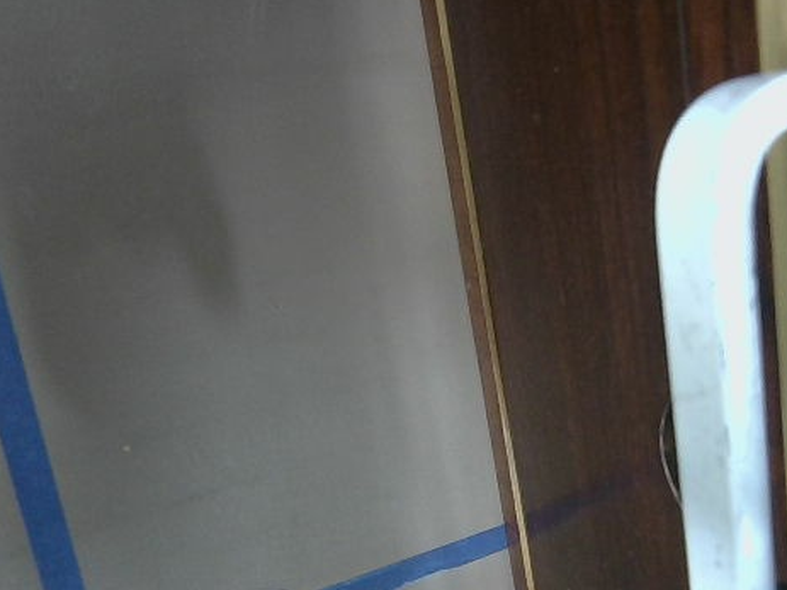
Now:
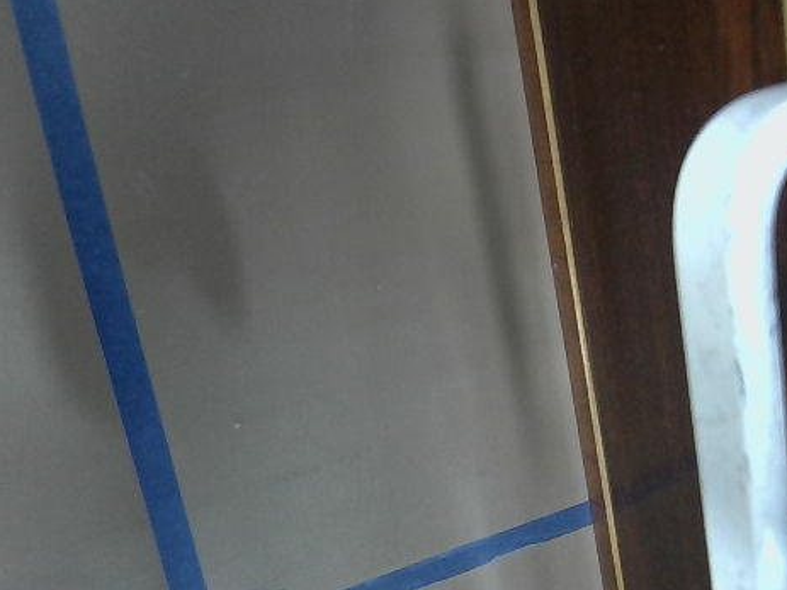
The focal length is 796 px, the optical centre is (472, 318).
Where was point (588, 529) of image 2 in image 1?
[502, 554]
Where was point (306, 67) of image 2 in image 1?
[203, 82]
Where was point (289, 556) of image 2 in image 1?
[184, 584]
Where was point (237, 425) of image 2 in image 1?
[127, 448]
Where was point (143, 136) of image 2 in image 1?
[27, 150]
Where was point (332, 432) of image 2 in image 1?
[230, 456]
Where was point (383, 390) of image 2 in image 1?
[284, 412]
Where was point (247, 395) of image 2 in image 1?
[138, 417]
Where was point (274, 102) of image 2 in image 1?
[169, 118]
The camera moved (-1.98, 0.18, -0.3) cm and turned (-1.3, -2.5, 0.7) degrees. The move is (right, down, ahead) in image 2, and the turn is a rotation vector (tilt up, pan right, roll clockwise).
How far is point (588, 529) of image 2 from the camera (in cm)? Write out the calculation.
Match in image 1: (502, 554)
Lens distortion: small
Without the rotation = (502, 554) rotated by (1.3, 2.5, -0.7) degrees = (539, 534)
Disparity in x = 539 - 588 = -49 px
Pixels from centre = 539 - 472 = 67 px
Depth = (focal length · move right - pixels from centre · move ahead) / disparity = (796 · (-1.98) - 67 · (-0.3)) / (-49) = (-1576.08 - (-20.1)) / (-49) = -1555.98 / (-49) = 31.8 cm
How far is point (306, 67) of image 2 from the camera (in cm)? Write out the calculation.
Match in image 1: (203, 82)
Lens distortion: small
Without the rotation = (203, 82) rotated by (1.3, 2.5, -0.7) degrees = (237, 69)
Disparity in x = 237 - 306 = -69 px
Pixels from centre = 237 - 472 = -235 px
Depth = (focal length · move right - pixels from centre · move ahead) / disparity = (796 · (-1.98) - (-235) · (-0.3)) / (-69) = (-1576.08 - 70.5) / (-69) = -1646.58 / (-69) = 23.9 cm
